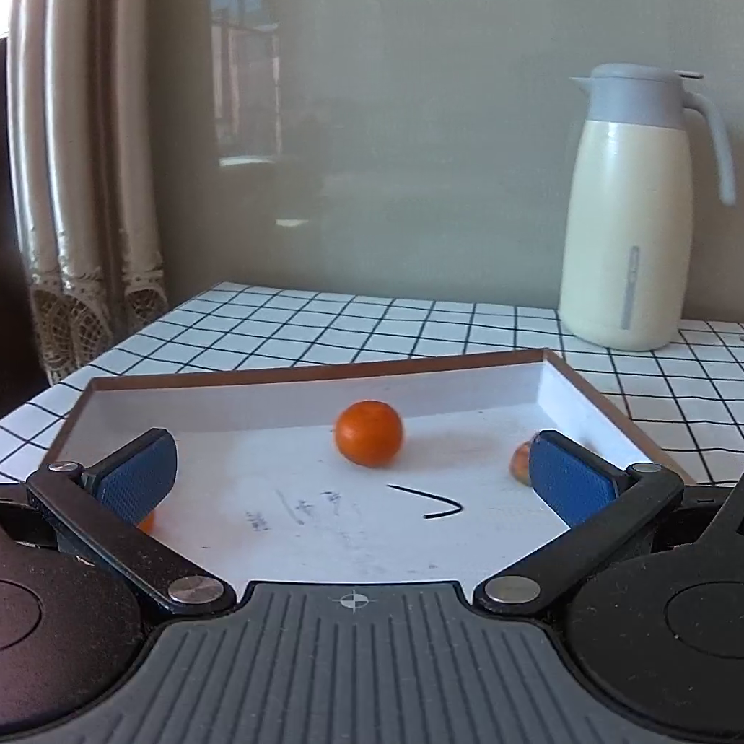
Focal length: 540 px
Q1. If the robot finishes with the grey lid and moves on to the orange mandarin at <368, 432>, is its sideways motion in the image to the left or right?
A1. left

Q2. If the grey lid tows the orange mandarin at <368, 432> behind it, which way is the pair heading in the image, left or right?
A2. right

